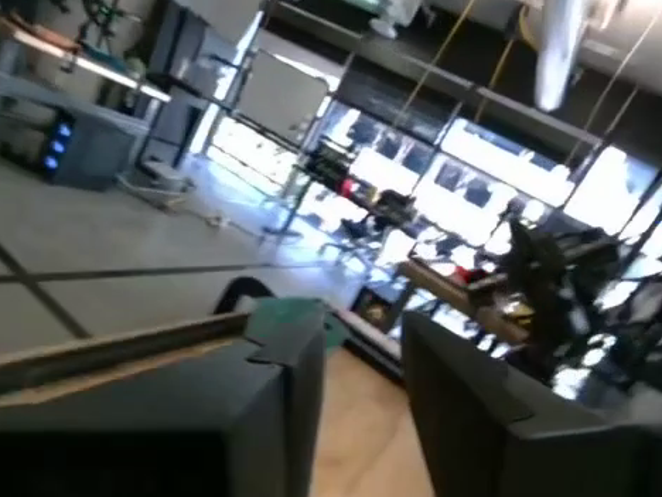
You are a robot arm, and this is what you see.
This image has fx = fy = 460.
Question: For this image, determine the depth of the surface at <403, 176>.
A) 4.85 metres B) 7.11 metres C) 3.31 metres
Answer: A

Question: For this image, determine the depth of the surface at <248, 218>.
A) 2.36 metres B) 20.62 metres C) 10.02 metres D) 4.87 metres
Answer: D

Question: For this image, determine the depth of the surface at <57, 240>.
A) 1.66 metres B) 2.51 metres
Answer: B

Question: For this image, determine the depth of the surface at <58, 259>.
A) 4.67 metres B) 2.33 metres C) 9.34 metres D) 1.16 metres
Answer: B

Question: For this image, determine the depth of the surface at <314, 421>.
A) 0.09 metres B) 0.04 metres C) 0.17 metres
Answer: A

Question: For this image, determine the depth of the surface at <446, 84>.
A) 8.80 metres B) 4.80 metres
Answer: B

